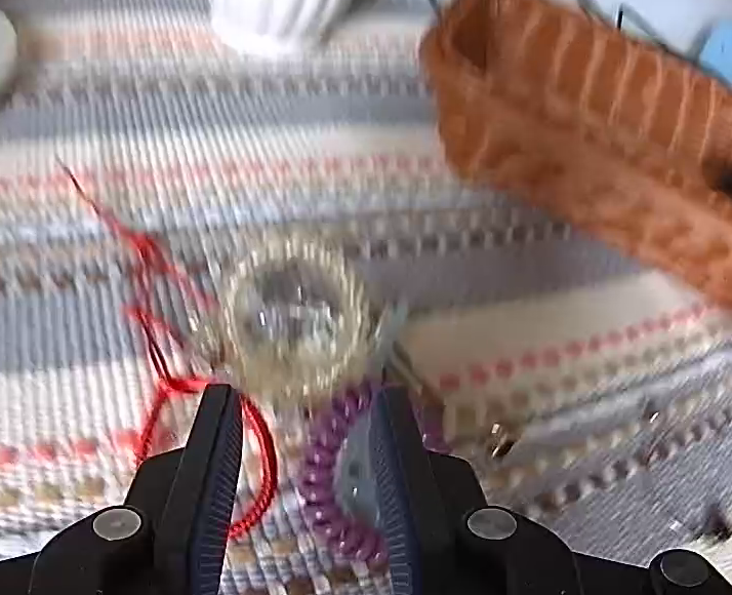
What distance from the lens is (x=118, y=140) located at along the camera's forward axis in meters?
0.271

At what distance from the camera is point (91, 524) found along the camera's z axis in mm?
80

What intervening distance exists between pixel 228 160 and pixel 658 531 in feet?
0.797

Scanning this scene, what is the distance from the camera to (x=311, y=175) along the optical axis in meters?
0.292

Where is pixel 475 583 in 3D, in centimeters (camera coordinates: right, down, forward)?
(1.4, 3.7, 7.5)

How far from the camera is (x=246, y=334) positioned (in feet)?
0.697

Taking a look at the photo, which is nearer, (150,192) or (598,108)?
(150,192)

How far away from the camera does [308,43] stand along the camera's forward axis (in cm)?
35.7

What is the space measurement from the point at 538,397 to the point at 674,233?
0.113 metres

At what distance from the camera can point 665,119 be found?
1.275 ft

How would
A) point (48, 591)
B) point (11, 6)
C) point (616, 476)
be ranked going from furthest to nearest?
point (11, 6), point (616, 476), point (48, 591)

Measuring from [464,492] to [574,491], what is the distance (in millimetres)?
143

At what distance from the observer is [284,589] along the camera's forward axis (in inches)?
6.56

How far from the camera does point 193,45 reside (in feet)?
1.127

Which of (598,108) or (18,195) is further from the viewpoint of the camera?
(598,108)

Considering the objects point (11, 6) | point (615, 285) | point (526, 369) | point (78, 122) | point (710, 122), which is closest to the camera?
point (526, 369)

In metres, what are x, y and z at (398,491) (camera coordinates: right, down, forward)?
(0.005, 0.029, 0.091)

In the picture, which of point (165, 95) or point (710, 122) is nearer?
point (165, 95)

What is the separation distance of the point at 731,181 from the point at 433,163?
7.19 inches

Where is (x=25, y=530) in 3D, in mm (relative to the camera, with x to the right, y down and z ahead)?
(-95, 69, 153)

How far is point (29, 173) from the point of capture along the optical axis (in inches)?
9.54

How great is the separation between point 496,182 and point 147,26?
8.92 inches

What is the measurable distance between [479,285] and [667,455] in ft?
0.362
